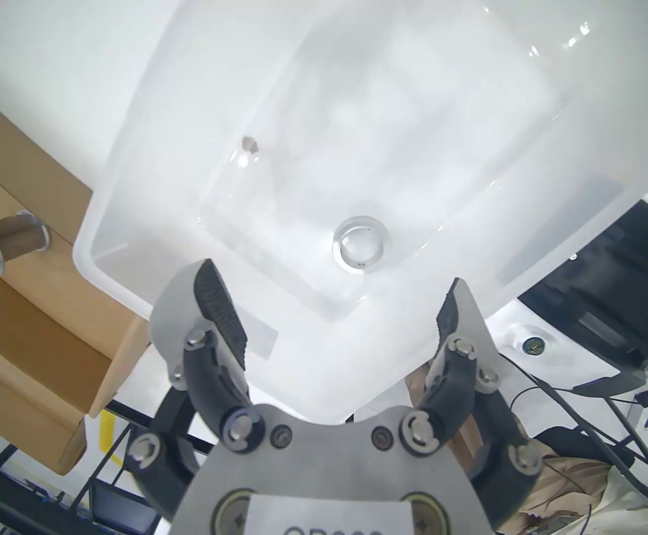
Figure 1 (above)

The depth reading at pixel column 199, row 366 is 0.08 metres.
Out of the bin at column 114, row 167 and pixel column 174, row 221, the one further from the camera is pixel column 174, row 221.
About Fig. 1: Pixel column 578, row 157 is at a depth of 0.17 metres.
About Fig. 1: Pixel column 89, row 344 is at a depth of 0.30 metres.
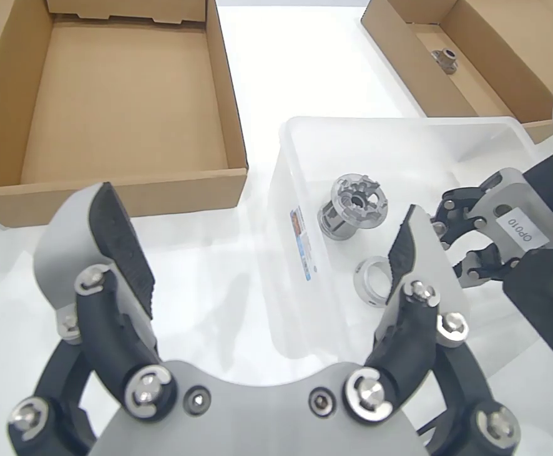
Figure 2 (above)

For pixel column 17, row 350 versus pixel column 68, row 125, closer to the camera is pixel column 17, row 350.
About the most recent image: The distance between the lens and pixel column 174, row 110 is 0.34 metres.
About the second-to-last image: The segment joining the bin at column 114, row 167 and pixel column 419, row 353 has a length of 0.19 metres.
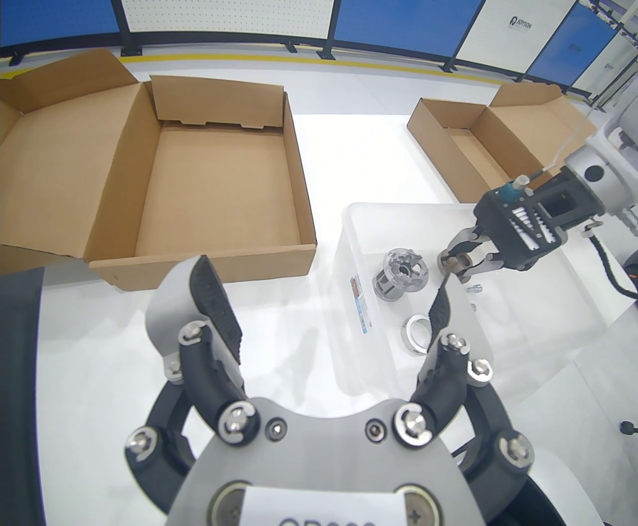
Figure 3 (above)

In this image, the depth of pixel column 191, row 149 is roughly 0.38 metres.
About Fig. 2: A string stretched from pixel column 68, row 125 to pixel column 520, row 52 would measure 0.70 metres.
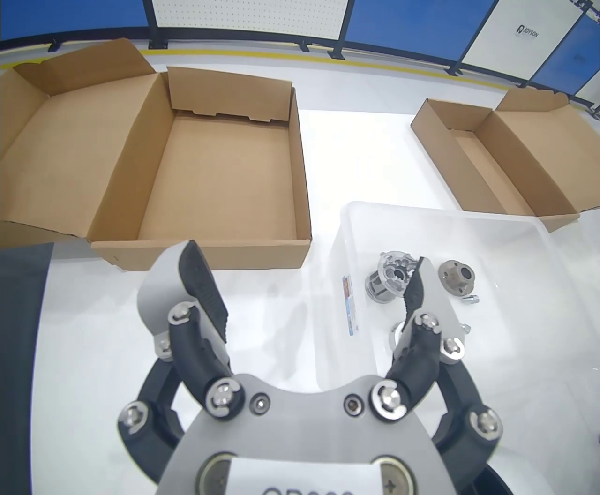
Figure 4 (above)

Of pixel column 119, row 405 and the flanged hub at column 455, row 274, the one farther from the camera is the flanged hub at column 455, row 274.
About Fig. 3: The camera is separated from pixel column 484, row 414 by 0.07 metres.
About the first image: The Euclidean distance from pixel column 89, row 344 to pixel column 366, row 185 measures 0.39 metres.
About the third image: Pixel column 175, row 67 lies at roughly 1.36 metres from the camera.
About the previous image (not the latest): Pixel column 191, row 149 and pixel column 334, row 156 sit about 0.25 metres from each other.
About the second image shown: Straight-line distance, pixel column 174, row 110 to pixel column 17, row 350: 0.28 metres.
